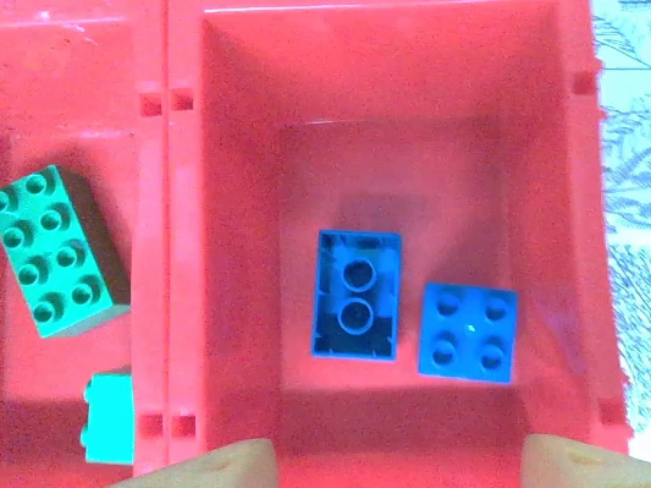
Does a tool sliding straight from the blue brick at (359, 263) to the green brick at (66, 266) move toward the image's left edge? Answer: Yes.
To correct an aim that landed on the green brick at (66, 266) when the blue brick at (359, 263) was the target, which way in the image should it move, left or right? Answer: Right.
